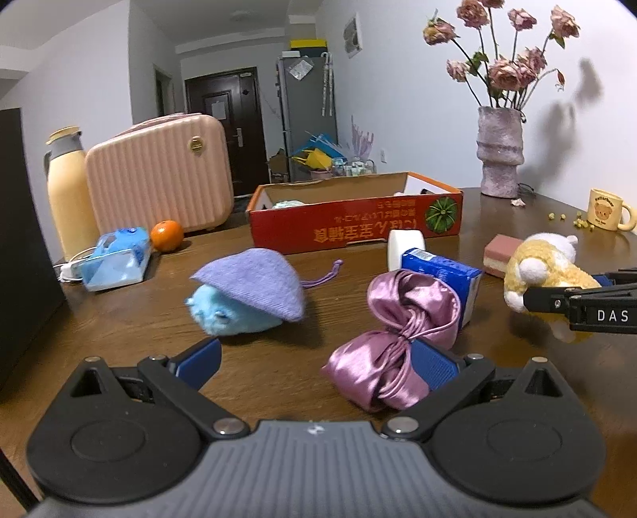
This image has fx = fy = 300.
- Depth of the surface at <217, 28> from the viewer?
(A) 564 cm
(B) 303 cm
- (B) 303 cm
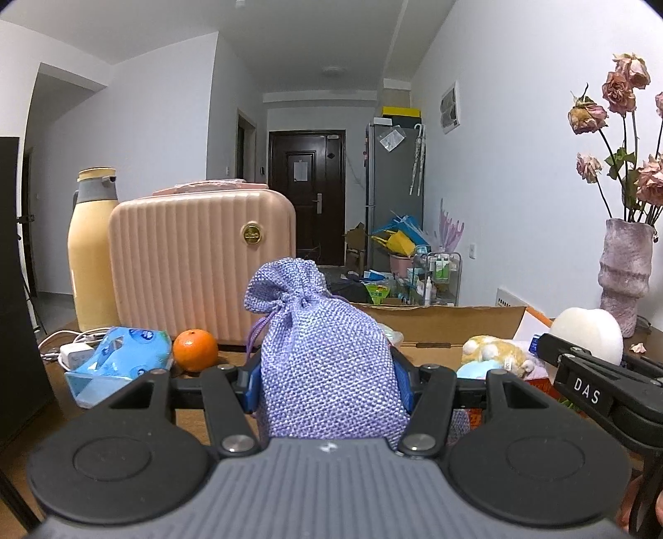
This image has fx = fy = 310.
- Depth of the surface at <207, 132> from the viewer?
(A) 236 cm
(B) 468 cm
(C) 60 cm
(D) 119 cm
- (A) 236 cm
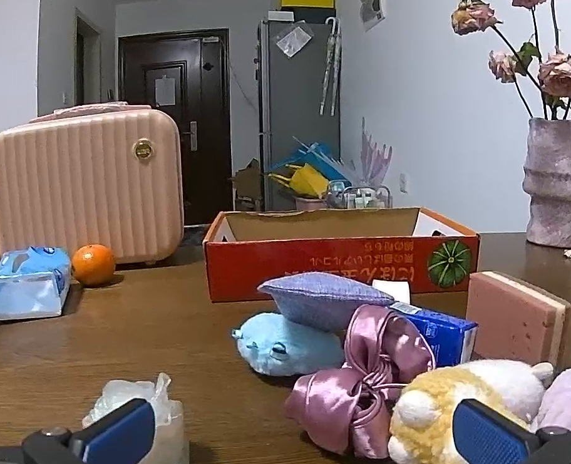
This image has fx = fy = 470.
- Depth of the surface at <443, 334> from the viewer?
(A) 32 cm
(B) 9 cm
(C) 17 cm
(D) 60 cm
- (A) 32 cm
